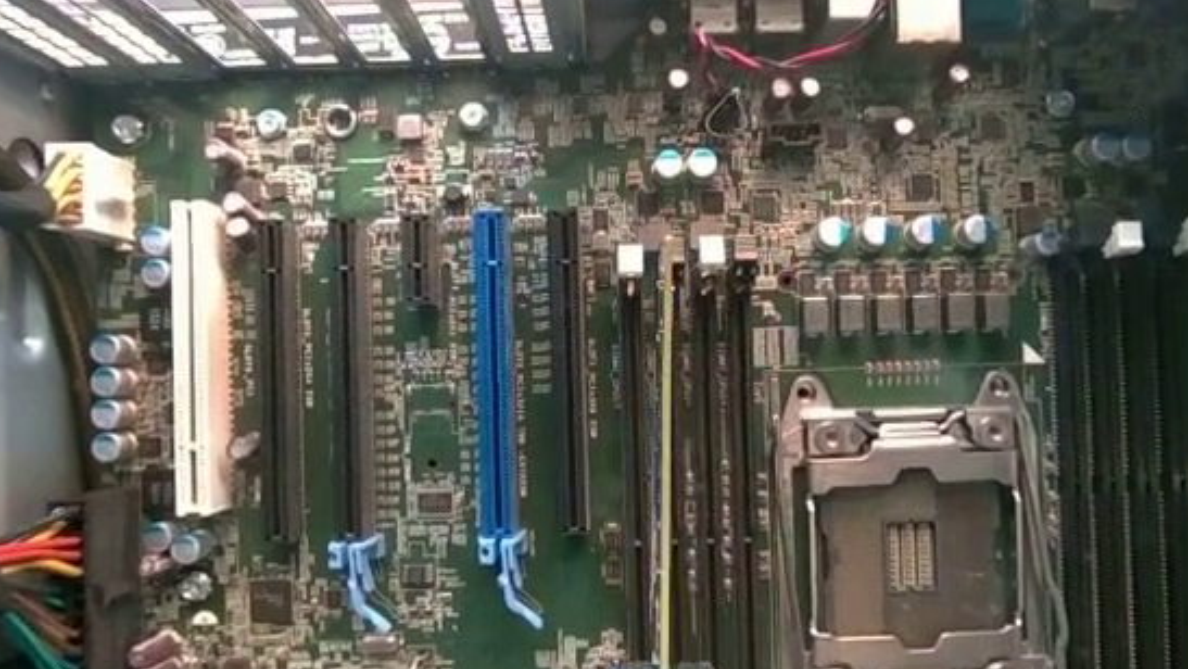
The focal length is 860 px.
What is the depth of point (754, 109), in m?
0.25
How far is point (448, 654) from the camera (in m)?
0.24
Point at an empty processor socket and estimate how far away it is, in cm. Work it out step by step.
Location: (913, 554)
Opposite edges: (773, 558), (1020, 547)
Size in the image = √((1020 − 773)² + (558 − 547)²) = 247 px
Real size ≈ 7.2 cm
Distance = focal length × real size ÷ size in the image = 860 × 7.2 ÷ 247 = 25.1 cm
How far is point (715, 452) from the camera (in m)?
0.24
